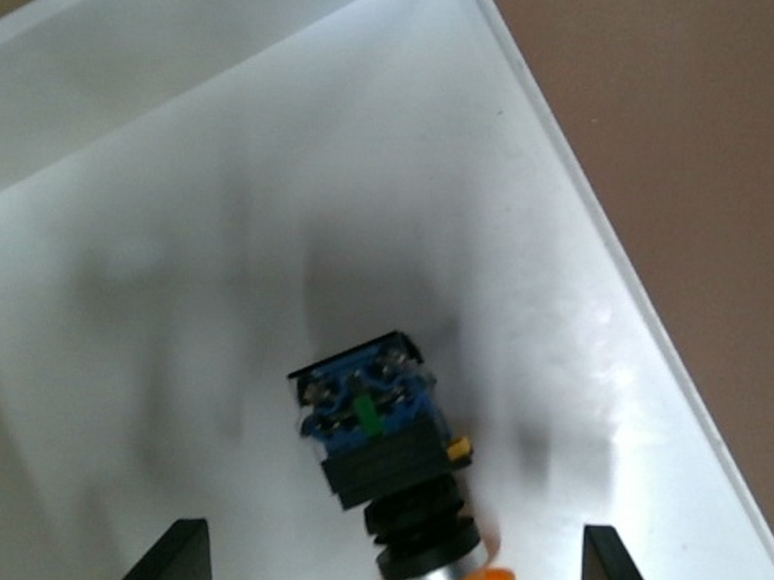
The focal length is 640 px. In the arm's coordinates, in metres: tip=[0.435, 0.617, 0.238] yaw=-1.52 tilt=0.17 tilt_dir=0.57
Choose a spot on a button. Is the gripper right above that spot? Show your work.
Button: pixel (396, 477)
Where the gripper would land: (404, 533)
Gap right in the picture ≈ -0.002 m
Gap up in the picture ≈ 0.015 m
Picture right, in the arm's axes = (cos(yaw), sin(yaw)) = (cos(-1.52), sin(-1.52)) = (0.051, -0.999)
Picture up, in the arm's axes = (-sin(yaw), cos(yaw)) = (0.999, 0.051)
Move = gap right * picture right + gap up * picture up = -0.002 * (0.051, -0.999) + 0.015 * (0.999, 0.051) = (0.015, 0.003) m
Target = tip + move = (0.435, 0.617) + (0.015, 0.003) = (0.450, 0.620) m
Distance to move = sqrt(0.015^2 + 0.003^2) = 0.015 m
Lined up (within 0.02 m)? 0.015 < 0.02, so yes
